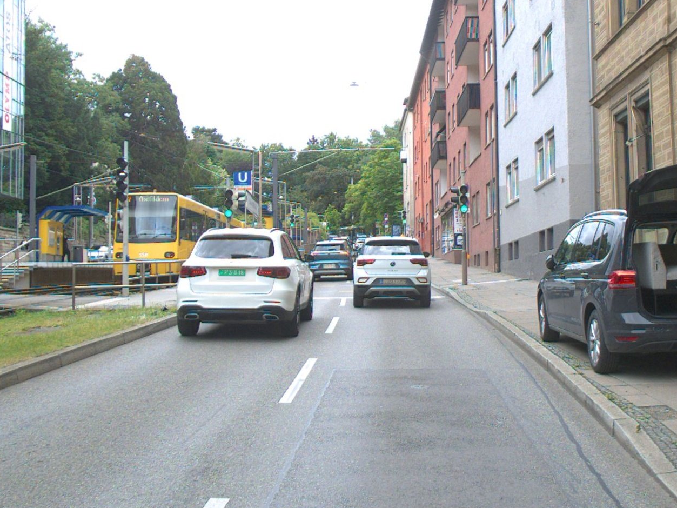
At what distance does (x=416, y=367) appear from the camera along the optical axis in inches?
425

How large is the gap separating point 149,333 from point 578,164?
489 inches

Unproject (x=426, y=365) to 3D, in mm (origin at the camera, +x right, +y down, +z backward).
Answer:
(1086, 1320, -10793)

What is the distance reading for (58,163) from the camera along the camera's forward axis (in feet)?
217

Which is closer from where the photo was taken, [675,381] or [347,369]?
[675,381]

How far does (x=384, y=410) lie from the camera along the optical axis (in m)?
8.03

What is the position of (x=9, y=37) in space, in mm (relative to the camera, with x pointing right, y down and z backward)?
(-21803, -13735, -59516)

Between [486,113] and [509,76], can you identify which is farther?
[486,113]

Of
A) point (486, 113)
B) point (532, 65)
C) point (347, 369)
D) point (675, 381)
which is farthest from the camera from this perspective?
point (486, 113)

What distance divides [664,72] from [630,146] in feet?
5.20

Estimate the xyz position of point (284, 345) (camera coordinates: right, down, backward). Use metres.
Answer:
(-0.79, 1.28, -12.97)

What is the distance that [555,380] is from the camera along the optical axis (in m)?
9.61

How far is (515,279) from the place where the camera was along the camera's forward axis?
89.2ft

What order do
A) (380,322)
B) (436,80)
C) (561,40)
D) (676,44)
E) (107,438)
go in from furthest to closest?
(436,80) > (561,40) > (380,322) > (676,44) > (107,438)

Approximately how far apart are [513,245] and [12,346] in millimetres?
21317

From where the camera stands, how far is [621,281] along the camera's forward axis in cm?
851

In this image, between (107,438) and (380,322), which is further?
(380,322)

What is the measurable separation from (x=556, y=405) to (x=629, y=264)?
5.03ft

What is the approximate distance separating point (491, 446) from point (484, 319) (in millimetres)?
10441

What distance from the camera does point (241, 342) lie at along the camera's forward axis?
13.3 meters

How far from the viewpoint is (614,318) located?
8459 mm

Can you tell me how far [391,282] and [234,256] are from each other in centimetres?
675

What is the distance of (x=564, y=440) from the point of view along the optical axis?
677cm
